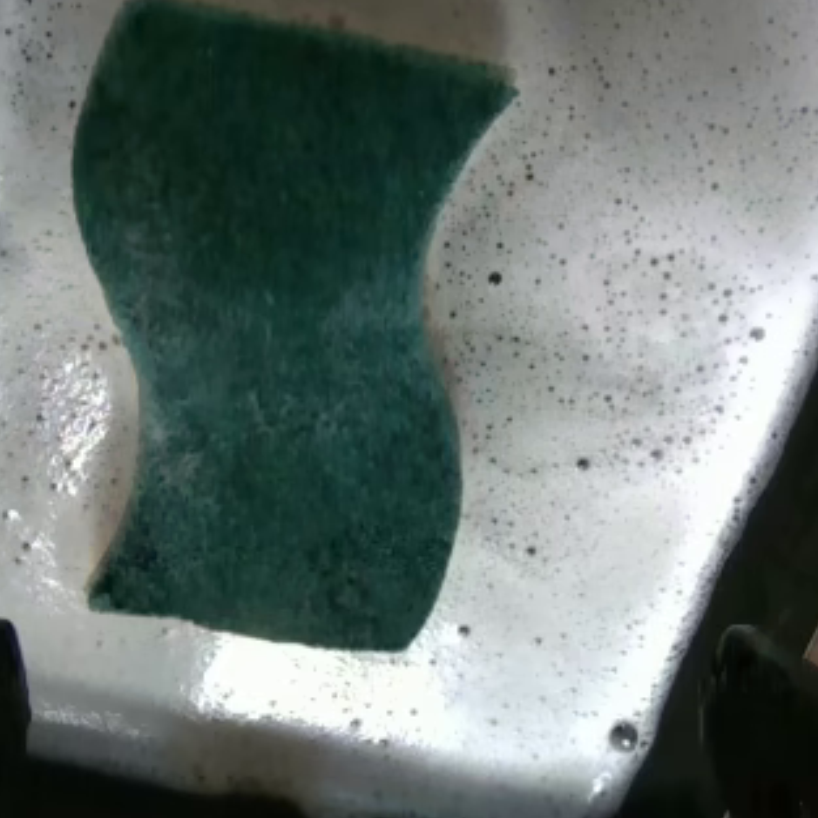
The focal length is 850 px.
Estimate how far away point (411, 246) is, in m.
0.167
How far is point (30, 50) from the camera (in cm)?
15.3
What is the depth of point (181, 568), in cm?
18.4
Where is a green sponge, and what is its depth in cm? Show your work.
Position in the image: (286, 346)
Edges: (228, 629), (306, 28)
Apparent size = √((306 − 228)² + (629 − 28)²) = 606 px
Real size ≈ 12.5 cm
Distance = focal length × real size / apparent size = 850 × 12.5 / 606 = 17.5 cm
